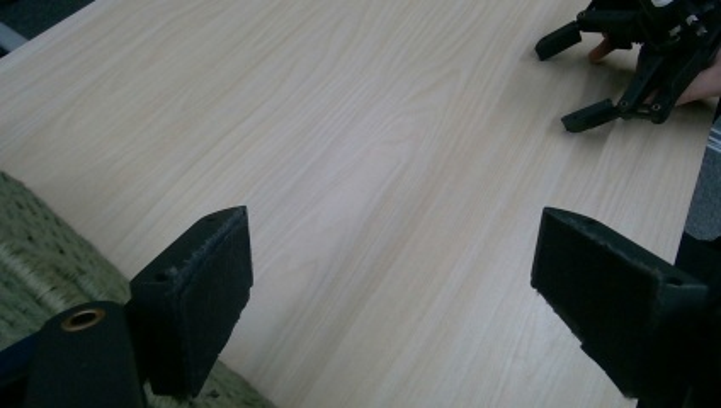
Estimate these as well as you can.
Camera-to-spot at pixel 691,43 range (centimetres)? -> 28.2 cm.
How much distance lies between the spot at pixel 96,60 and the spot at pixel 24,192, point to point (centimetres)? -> 15.8 cm.
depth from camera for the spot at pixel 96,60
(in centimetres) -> 35.4 cm.
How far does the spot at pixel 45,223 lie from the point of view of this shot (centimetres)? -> 22.7 cm.
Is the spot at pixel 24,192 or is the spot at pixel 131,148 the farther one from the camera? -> The spot at pixel 131,148.
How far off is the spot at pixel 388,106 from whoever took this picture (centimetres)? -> 34.6 cm.
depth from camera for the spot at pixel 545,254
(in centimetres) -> 9.1 cm.
